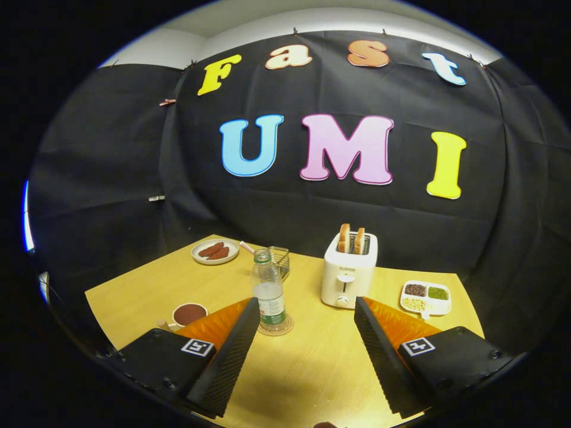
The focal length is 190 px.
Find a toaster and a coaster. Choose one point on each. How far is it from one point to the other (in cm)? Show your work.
Toaster: at (348, 268), depth ~ 41.2 cm
Coaster: at (287, 323), depth ~ 38.5 cm
Offset in the image plane ~ 19.8 cm
Depth offset = 41.2 - 38.5 = 2.7 cm
Total distance = sqrt(offset in the image plane**2 + depth offset**2) = sqrt(19.8**2 + 2.7**2) = 20.0 cm
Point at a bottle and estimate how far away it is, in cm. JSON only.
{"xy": [266, 275], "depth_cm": 32.7}
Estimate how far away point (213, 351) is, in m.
0.063
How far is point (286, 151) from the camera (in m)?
0.759
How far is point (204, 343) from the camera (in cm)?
6.6
